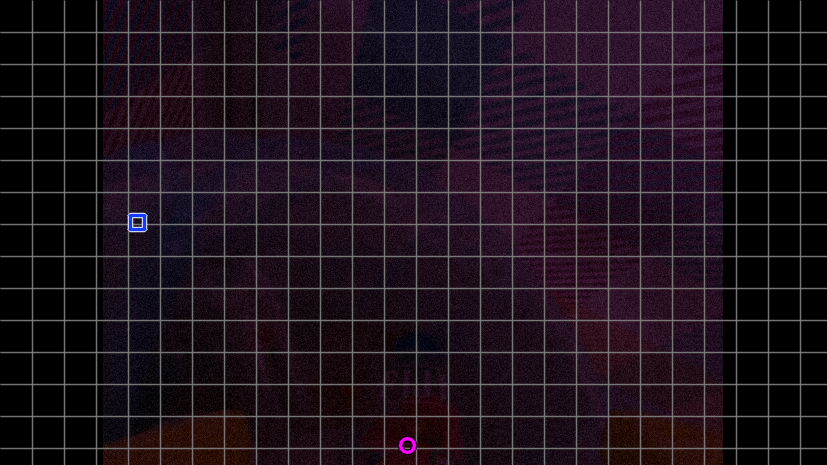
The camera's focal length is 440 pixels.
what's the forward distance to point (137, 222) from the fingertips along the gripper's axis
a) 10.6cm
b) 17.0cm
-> a) 10.6cm
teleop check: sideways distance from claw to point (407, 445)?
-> 0.7cm left.
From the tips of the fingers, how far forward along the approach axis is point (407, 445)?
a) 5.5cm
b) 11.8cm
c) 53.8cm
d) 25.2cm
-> a) 5.5cm
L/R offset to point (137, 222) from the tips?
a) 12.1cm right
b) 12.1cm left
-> b) 12.1cm left
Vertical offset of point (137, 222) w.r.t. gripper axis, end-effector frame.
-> 0.8cm up.
